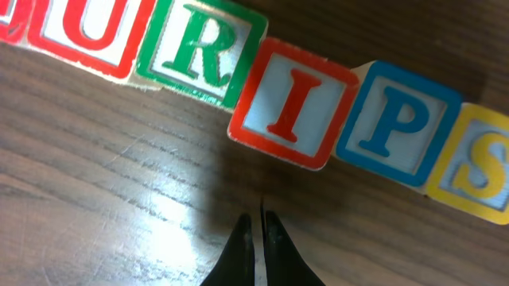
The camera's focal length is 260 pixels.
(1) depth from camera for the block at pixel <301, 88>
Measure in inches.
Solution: 2.8 in.
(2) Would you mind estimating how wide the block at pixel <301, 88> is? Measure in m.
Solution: 0.030 m.
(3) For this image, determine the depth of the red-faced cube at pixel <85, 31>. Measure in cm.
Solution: 6.9 cm.
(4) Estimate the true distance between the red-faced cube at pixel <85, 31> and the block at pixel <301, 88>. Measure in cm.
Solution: 6.1 cm.
